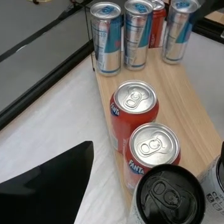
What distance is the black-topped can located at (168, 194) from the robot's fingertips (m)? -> 0.066
